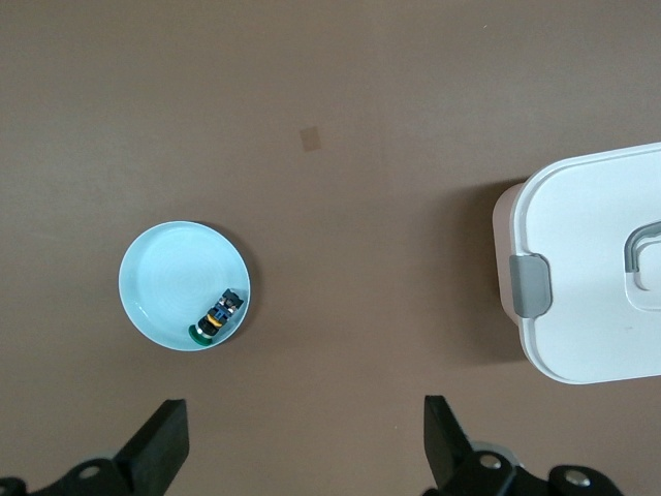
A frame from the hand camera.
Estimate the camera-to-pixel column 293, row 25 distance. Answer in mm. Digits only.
514
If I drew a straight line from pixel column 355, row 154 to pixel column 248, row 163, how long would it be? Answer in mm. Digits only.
146
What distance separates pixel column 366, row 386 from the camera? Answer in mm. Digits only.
587
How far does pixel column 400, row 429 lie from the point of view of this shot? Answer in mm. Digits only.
595
